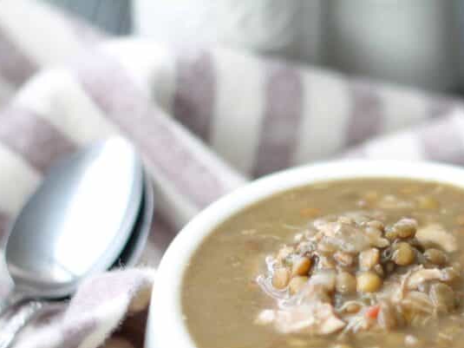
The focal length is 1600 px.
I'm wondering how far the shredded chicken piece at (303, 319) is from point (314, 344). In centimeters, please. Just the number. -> 0.8
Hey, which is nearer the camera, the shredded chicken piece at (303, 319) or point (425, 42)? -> shredded chicken piece at (303, 319)
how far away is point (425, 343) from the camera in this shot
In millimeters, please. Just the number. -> 403
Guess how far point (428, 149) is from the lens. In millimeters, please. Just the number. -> 542
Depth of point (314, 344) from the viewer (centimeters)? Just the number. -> 40.2
